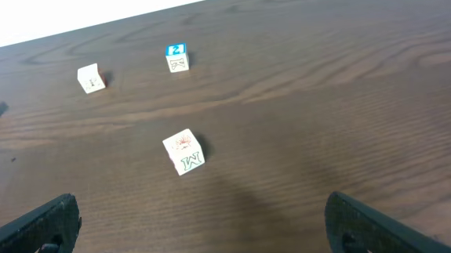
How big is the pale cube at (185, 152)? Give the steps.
Actual size: about 3.9 cm
Opposite edges: (176, 134), (193, 168)
Apparent size = sqrt((193 - 176)^2 + (168 - 134)^2) = 38 px
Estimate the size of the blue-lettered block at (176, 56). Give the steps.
Actual size: about 3.9 cm
Opposite edges: (175, 44), (179, 71)
Apparent size = sqrt((179 - 175)^2 + (71 - 44)^2) = 27 px
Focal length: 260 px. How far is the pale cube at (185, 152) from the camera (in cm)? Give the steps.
Distance from the camera = focal length * actual size / apparent size = 260 * 3.9 / 38 = 26.7 cm
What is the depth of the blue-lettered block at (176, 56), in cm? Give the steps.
Distance from the camera = focal length * actual size / apparent size = 260 * 3.9 / 27 = 37.6 cm
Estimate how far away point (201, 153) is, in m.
0.26
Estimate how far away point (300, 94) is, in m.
0.31
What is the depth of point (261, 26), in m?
0.44
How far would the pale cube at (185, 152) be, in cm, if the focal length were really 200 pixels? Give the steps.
Distance from the camera = focal length * actual size / apparent size = 200 * 3.9 / 38 = 20.5 cm
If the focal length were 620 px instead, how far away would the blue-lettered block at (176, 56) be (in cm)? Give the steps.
Distance from the camera = focal length * actual size / apparent size = 620 * 3.9 / 27 = 89.6 cm
